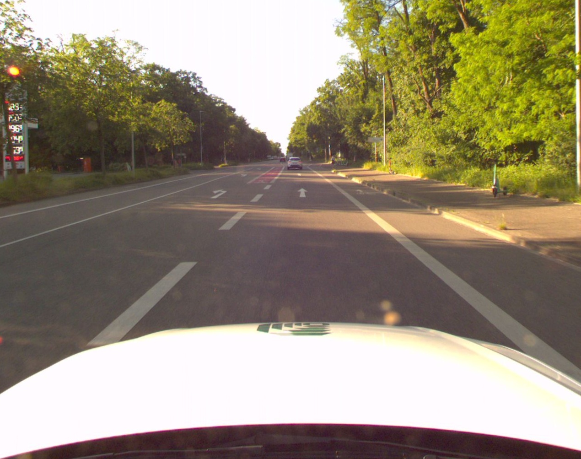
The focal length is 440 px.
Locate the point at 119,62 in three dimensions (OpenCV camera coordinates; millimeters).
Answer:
(-11716, -11216, 28858)

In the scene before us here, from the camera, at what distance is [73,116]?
29.4 meters

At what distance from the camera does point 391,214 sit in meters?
11.8

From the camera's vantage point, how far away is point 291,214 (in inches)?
471

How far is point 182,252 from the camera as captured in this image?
24.6 feet

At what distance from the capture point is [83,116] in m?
28.5

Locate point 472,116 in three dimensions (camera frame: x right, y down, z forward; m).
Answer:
(8.27, -5.07, 19.69)

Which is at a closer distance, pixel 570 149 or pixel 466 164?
pixel 570 149

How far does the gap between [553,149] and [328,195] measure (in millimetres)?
8057

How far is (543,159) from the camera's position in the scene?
17336mm

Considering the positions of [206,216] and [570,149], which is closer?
[206,216]

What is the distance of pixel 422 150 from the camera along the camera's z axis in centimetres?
2955

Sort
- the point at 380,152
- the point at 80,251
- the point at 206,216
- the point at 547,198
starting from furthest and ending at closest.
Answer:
1. the point at 380,152
2. the point at 547,198
3. the point at 206,216
4. the point at 80,251

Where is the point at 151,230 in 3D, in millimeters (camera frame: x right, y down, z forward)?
(-3012, -11, 9702)

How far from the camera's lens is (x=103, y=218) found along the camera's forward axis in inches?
462

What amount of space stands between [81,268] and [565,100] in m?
14.0

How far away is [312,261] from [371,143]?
142ft

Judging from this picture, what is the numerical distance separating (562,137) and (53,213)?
627 inches

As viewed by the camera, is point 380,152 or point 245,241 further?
point 380,152

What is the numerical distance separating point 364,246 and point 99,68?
85.7 ft

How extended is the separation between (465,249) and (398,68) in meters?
35.4

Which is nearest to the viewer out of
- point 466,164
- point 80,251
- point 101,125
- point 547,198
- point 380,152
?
point 80,251

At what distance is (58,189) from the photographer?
23.3m
